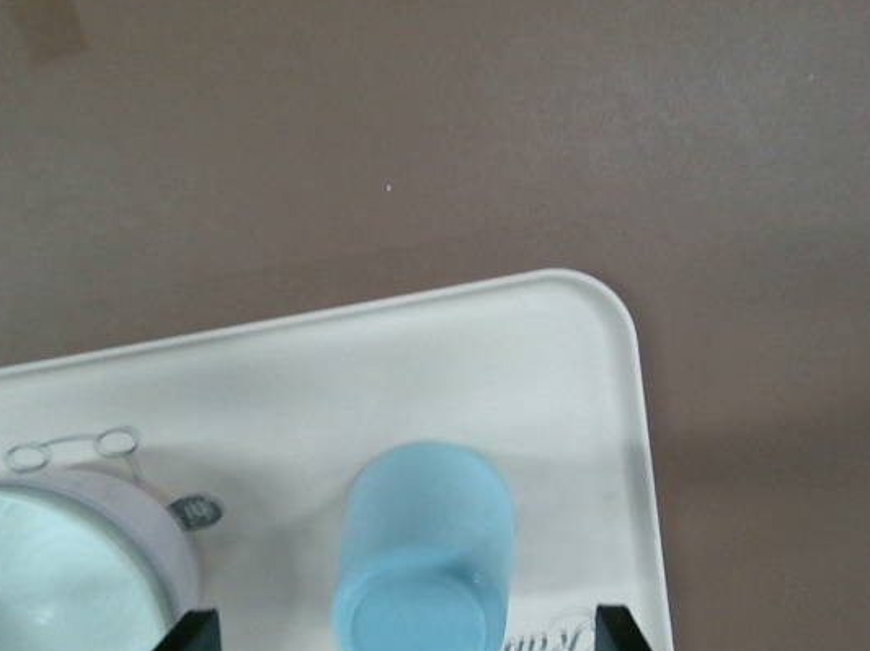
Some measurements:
Is moving left what the pale bowl seen at (38, 594) must do to come in line with the stationary gripper? Format: JSON
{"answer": false}
In the photo, does the pale bowl seen at (38, 594) lie right or left of the light blue cup? Format: JSON
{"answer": "left"}
